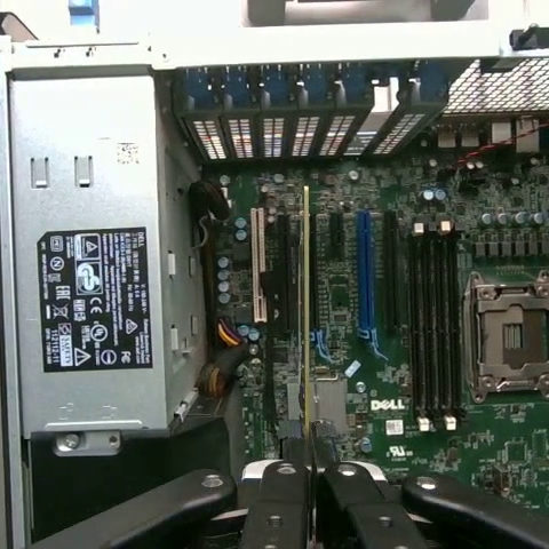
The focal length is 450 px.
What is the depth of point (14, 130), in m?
0.203
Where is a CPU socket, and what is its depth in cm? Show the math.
Pixel: (511, 340)
Edges: (509, 283), (515, 390)
Size in the image = √((515 - 509)² + (390 - 283)²) = 107 px
Real size ≈ 8.4 cm
Distance = focal length × real size / size in the image = 450 × 8.4 / 107 = 35.3 cm
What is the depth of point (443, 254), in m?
0.348
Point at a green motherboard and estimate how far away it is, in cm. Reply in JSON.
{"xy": [440, 257], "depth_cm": 34.8}
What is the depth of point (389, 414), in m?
0.351
